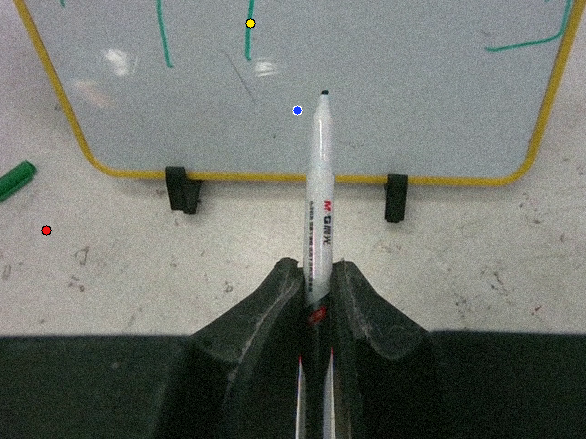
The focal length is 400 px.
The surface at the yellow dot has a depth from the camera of 21.9 cm.
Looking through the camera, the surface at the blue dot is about 24.5 cm away.
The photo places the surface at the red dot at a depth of 32.2 cm.
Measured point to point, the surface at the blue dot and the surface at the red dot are 22.2 cm apart.
